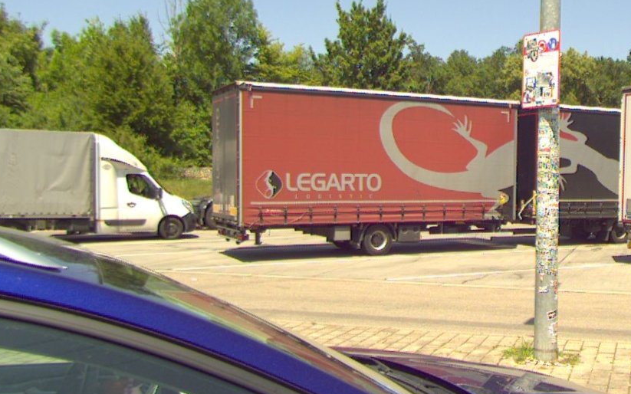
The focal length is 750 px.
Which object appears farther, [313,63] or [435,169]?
[313,63]

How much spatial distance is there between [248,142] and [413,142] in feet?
14.1

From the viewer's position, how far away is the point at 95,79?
39.1 meters

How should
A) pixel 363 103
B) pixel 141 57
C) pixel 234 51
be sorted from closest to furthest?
pixel 363 103 → pixel 141 57 → pixel 234 51

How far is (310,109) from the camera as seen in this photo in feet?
60.6

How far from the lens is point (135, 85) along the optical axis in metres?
39.3

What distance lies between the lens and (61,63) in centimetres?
4697

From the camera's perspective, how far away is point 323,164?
18604 mm

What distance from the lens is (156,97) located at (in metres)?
39.0

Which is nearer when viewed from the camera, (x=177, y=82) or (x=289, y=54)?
(x=289, y=54)

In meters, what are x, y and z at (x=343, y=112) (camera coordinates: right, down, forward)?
(0.75, -1.99, 18.70)

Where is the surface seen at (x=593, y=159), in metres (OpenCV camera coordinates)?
(8.27, -1.09, 21.57)

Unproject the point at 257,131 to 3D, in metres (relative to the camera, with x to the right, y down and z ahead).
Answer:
(-1.26, -1.45, 17.98)

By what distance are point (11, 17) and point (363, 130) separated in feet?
136

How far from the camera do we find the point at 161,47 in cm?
5026

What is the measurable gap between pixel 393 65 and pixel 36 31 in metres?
22.4

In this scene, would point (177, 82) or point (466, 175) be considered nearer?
point (466, 175)

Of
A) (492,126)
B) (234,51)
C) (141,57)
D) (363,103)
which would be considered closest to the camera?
(363,103)

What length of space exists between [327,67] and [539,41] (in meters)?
39.3

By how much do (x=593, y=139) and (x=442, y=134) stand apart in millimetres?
5395

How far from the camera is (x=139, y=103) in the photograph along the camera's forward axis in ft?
126

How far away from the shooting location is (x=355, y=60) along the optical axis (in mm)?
44833

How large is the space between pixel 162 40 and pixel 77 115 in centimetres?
968
